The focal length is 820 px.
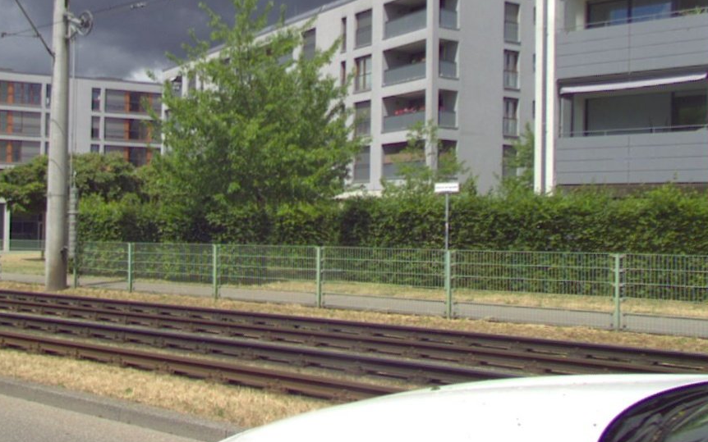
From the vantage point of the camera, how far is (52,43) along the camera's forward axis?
60.4ft

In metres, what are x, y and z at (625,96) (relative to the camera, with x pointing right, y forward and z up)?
(7.29, 24.24, 3.36)

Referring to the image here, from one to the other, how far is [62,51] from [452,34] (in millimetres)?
32802

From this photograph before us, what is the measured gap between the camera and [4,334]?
1014 cm

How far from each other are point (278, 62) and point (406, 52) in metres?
30.7

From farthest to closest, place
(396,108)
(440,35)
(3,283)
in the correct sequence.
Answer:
(396,108) → (440,35) → (3,283)

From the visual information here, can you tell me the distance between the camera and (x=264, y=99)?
813 inches

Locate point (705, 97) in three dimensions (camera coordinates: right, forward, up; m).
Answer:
(9.81, 25.64, 3.46)

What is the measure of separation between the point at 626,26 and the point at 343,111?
7.24 meters

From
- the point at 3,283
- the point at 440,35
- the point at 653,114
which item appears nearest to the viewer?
the point at 3,283

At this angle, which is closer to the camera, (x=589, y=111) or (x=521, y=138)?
(x=589, y=111)

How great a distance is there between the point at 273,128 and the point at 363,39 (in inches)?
1372

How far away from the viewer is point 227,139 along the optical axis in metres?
19.5

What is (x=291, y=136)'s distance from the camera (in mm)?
19184

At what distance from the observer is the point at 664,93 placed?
2377 centimetres

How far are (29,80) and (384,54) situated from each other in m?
41.0

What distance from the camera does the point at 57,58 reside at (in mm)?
18403

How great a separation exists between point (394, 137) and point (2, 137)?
141 ft

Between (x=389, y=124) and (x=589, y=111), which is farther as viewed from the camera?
(x=389, y=124)

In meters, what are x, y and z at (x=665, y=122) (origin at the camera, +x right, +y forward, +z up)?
(8.13, 23.77, 2.57)

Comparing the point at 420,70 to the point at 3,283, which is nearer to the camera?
the point at 3,283

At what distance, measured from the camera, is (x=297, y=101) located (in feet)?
65.3

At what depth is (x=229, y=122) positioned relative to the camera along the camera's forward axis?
19.8 m
